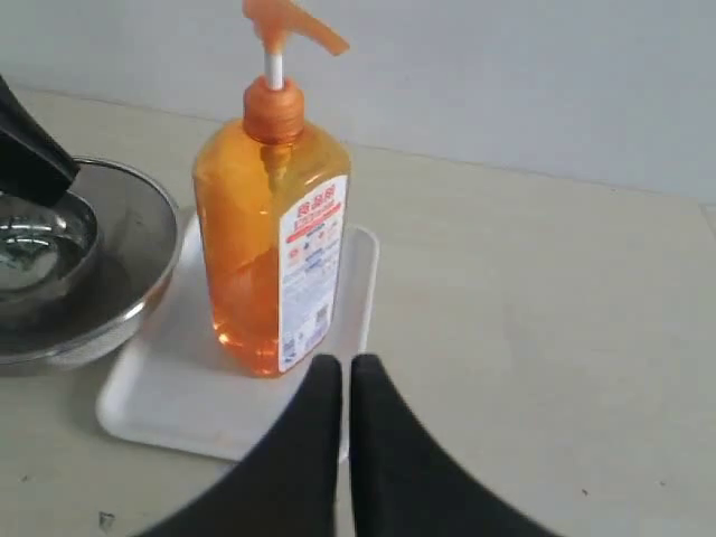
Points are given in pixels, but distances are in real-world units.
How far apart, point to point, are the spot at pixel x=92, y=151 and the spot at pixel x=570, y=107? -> I'd say 536 millimeters.
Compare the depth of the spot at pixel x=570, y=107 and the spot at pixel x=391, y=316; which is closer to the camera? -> It looks like the spot at pixel x=391, y=316 is nearer.
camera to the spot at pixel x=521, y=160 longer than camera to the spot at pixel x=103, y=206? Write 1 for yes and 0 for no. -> 1
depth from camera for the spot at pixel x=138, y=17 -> Somewhere near 611 millimeters.
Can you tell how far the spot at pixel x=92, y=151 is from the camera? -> Approximately 630 millimeters.
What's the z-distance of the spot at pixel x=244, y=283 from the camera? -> I'd estimate 362 millimeters.
